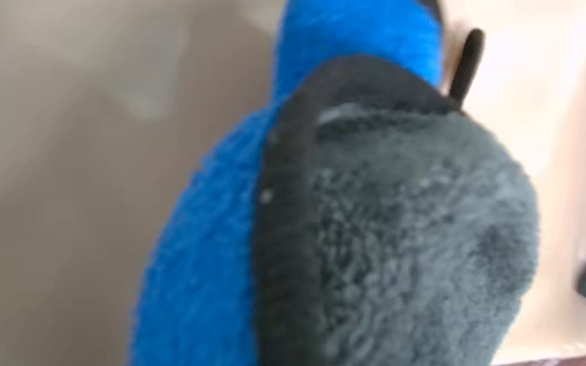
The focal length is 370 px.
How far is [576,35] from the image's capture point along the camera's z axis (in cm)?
16.8

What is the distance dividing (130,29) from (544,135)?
0.177 meters

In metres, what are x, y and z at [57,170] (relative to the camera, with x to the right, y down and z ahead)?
(-0.079, -0.003, 0.132)

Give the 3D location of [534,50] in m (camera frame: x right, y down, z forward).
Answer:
(0.108, -0.055, 0.164)

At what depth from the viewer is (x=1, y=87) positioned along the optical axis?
127 mm

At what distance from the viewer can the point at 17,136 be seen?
0.423 feet

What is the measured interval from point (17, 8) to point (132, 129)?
1.82 inches

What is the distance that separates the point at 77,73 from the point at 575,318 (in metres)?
0.245

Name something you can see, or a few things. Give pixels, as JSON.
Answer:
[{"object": "cloth", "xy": [226, 287]}]

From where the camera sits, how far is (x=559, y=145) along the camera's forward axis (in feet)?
0.558

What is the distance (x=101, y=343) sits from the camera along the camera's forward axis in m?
0.137

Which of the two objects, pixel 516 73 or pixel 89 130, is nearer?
pixel 89 130

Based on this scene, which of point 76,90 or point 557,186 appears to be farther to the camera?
point 557,186

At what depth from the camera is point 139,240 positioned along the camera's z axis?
0.138m

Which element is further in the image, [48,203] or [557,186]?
[557,186]

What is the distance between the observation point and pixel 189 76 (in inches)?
5.42

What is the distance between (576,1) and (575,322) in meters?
0.146

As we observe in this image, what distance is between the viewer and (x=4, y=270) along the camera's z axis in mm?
130
